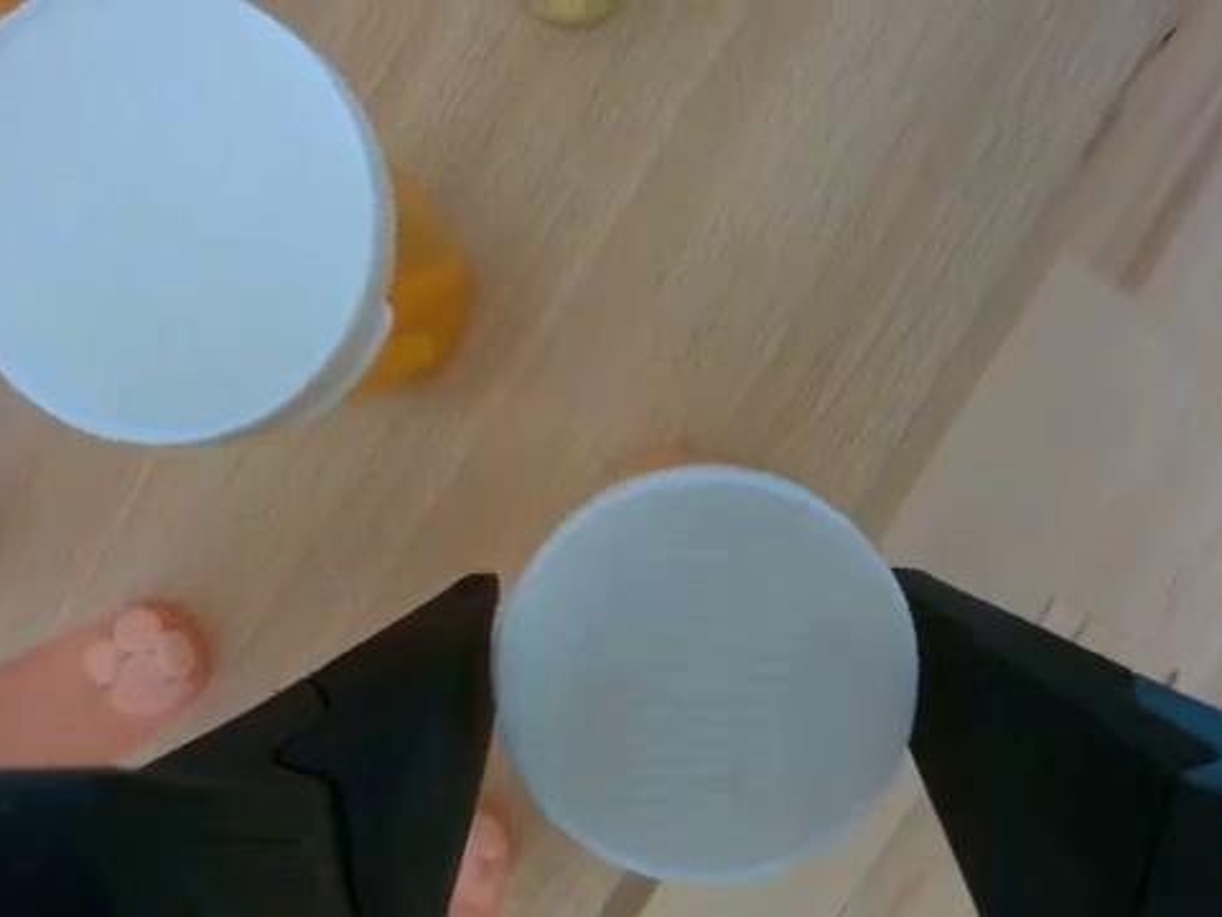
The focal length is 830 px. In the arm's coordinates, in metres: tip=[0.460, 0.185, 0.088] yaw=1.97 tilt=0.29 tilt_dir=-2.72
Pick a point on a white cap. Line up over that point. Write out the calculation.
White cap: at (701, 668)
Spot straight below the gripper: (690, 611)
Gap right in the picture ≈ 0.000 m
Gap up in the picture ≈ -0.001 m
Picture right, in the arm's axes = (cos(yaw), sin(yaw)) = (cos(1.97), sin(1.97)) = (-0.389, 0.921)
Picture up, in the arm's axes = (-sin(yaw), cos(yaw)) = (-0.921, -0.389)
Move = gap right × picture right + gap up × picture up = 0.000 × (-0.389, 0.921) + (-0.001) × (-0.921, -0.389) = (0.001, 0.000) m
Target = tip + move = (0.460, 0.185) + (0.001, 0.000) = (0.461, 0.185) m
Length of the move = √(0.001² + 0.000²) = 0.001 m
Lined up to begin with (within 0.02 m)? 0.001 < 0.02, so yes
